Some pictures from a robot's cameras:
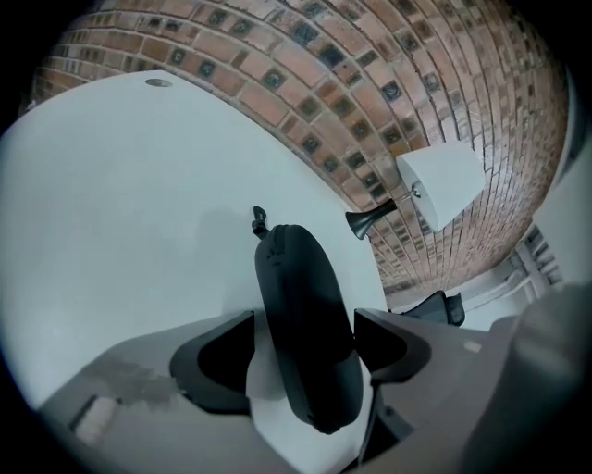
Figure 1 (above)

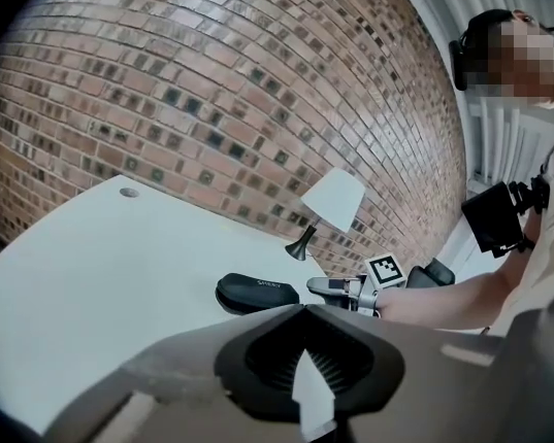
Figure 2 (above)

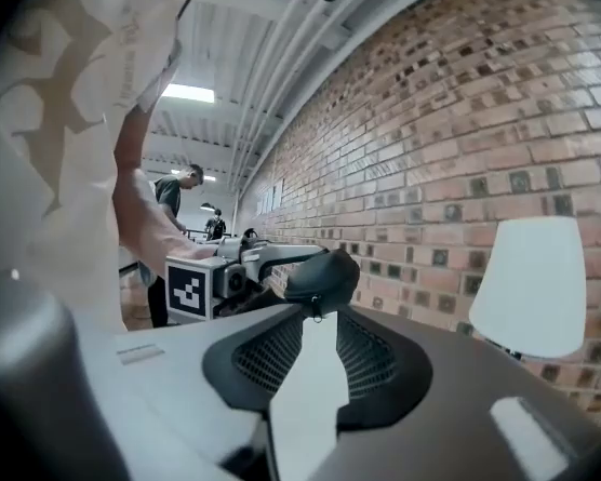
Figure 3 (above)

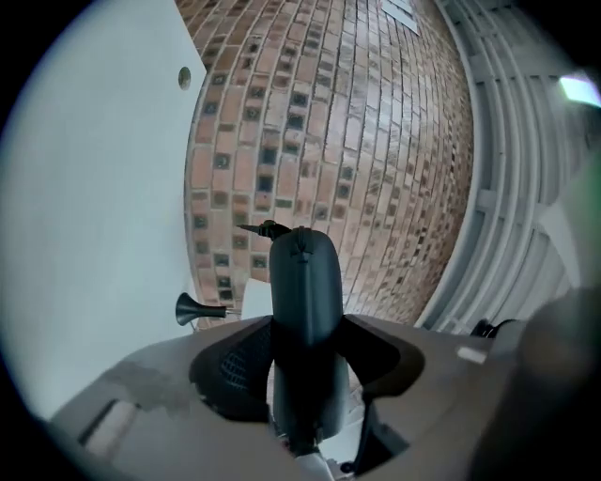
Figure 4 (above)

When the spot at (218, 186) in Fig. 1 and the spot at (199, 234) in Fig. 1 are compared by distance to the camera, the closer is the spot at (199, 234) in Fig. 1.
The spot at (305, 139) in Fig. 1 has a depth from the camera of 30.4 cm.
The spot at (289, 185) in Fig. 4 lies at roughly 38.5 cm from the camera.
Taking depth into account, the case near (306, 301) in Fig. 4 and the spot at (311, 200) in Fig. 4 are 38.0 cm apart.
